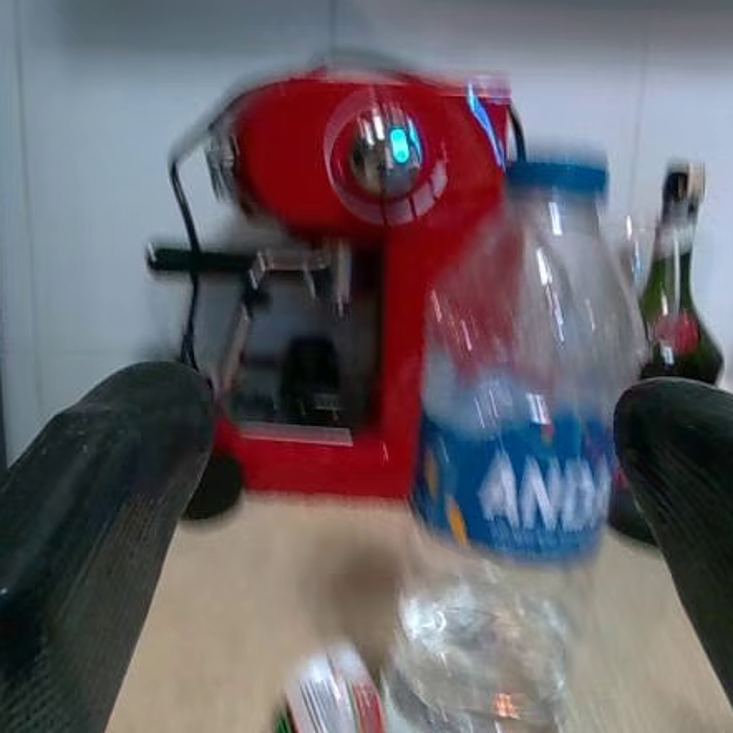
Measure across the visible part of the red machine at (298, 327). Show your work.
Physical size ≈ 28.2 cm
Endpoints: (257, 490), (364, 69)
Apparent size = √((364 - 257)² + (490 - 69)²) = 434 px
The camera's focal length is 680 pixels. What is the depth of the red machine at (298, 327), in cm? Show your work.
Depth = focal length · physical size / apparent size = 680 · 28.2 / 434 = 44.2 cm
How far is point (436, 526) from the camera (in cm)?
20.1
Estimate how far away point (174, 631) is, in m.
0.313
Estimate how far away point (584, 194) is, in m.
0.191
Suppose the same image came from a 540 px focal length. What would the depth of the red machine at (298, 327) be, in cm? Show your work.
Depth = focal length · physical size / apparent size = 540 · 28.2 / 434 = 35.1 cm
